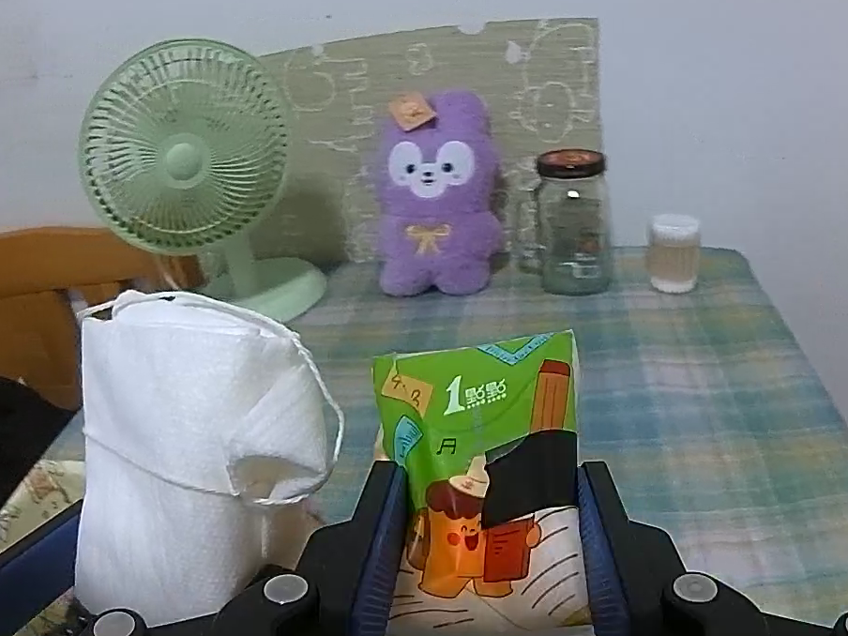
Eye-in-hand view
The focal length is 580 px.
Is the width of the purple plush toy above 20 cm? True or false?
False.
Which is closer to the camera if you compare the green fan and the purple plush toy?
green fan
